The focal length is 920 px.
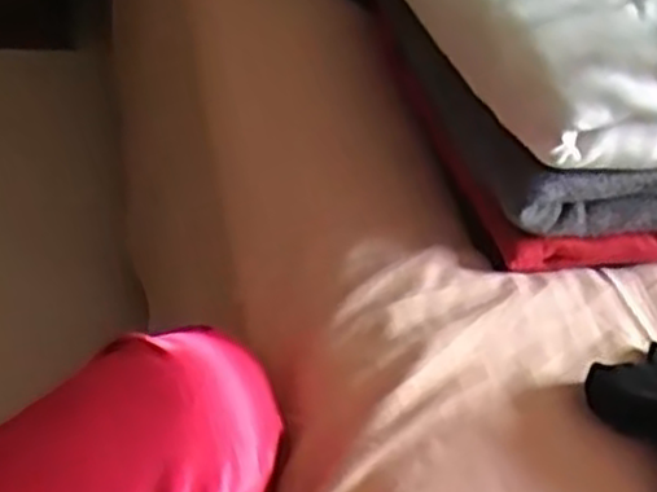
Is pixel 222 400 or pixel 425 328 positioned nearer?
pixel 222 400

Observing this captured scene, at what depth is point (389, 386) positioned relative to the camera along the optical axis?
0.52 meters

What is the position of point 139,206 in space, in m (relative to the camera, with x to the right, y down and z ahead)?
(-0.366, -0.076, 1.762)

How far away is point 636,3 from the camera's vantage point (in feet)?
1.88

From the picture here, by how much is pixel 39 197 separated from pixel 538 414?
1.43 m

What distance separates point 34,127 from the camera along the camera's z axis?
1694mm

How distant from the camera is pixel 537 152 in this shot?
1.739ft

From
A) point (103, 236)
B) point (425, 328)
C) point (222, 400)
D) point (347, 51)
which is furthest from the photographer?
point (103, 236)

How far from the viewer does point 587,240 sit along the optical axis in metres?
0.60

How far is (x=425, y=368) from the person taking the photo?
52.9 centimetres

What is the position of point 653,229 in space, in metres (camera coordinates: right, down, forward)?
(0.209, -0.011, 0.613)

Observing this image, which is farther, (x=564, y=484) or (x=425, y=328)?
(x=425, y=328)

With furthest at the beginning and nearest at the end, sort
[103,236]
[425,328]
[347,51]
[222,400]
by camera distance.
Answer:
[103,236]
[347,51]
[425,328]
[222,400]

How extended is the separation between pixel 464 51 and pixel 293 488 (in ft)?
0.93

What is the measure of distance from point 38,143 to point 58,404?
1.33m

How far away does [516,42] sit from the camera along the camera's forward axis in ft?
1.79

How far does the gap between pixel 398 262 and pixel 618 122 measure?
154 millimetres

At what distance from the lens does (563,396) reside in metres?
0.54

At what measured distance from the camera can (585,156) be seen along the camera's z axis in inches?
21.25

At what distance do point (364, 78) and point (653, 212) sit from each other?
0.40 metres

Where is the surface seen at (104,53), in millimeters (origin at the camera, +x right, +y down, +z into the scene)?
(-395, -338, 1582)

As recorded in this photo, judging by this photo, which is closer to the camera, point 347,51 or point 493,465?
point 493,465

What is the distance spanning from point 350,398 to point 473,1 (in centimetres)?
25.9
